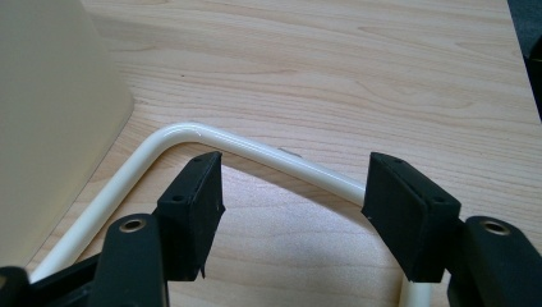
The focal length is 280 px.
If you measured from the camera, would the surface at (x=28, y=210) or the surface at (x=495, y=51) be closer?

The surface at (x=28, y=210).

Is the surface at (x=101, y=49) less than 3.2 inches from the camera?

No.

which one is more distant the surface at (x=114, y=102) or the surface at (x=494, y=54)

The surface at (x=494, y=54).

